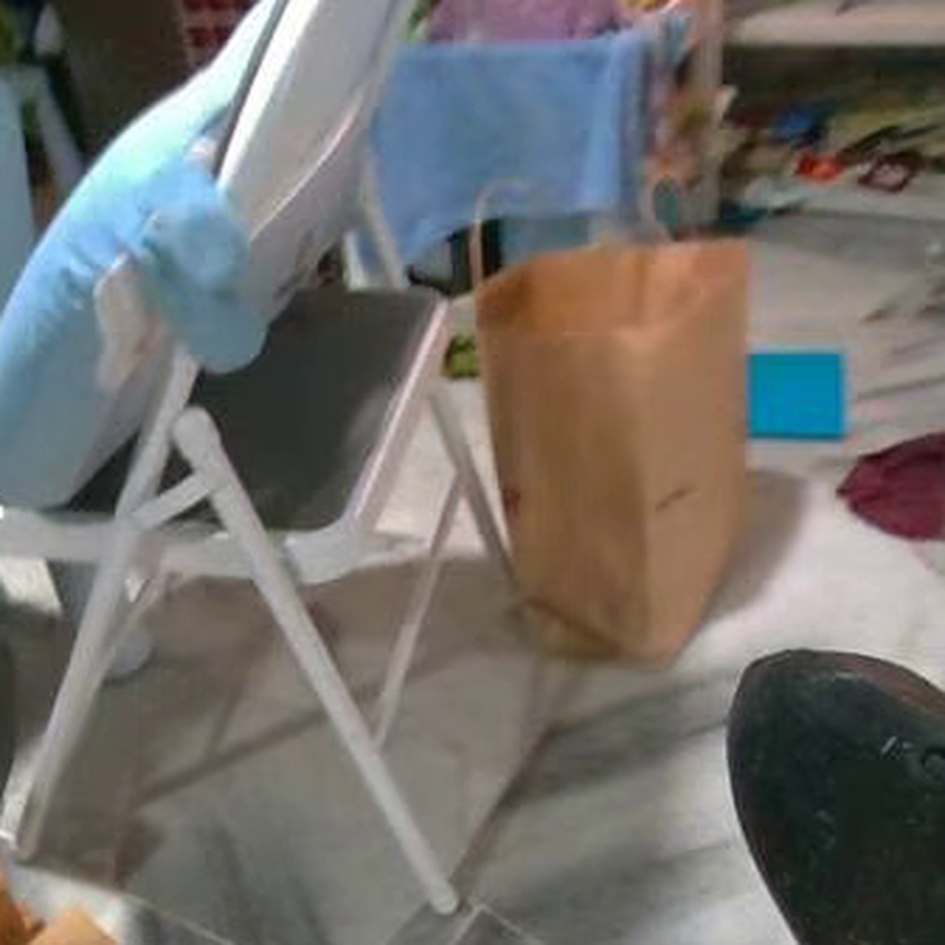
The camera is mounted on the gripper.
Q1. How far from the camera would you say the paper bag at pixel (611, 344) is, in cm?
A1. 96.6

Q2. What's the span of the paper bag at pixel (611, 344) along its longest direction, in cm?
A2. 41.4

